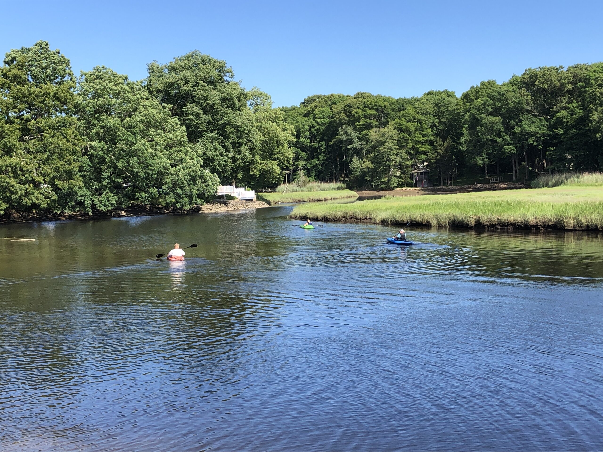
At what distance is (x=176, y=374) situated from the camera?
40.8 feet

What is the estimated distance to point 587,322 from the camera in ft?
52.1

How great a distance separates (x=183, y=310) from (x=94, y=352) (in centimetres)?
468

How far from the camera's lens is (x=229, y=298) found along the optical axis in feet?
66.8

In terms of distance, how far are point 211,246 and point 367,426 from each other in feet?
91.1

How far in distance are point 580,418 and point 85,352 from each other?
11593 millimetres

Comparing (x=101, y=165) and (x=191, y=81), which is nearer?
(x=101, y=165)

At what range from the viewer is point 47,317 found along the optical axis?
17.7 m

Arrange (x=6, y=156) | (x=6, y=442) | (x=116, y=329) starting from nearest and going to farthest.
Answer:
(x=6, y=442), (x=116, y=329), (x=6, y=156)

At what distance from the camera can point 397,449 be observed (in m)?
8.87

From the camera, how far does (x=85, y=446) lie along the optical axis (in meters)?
8.98

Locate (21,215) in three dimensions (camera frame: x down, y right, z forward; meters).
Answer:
(-1.19, -32.39, 62.09)

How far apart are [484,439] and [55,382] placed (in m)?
9.03

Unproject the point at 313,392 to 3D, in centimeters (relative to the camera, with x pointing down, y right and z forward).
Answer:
(350, 24, 1123)

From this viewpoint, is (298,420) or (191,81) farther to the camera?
(191,81)

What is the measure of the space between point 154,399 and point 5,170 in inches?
2055

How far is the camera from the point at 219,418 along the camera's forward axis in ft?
33.0

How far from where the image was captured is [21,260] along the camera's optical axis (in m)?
30.8

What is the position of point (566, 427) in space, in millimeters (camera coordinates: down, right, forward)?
(3600, 4723, 9570)

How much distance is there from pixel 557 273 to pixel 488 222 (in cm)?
1837

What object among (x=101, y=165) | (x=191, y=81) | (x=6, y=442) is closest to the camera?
(x=6, y=442)

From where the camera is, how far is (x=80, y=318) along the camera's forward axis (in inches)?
690

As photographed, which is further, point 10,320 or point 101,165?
point 101,165
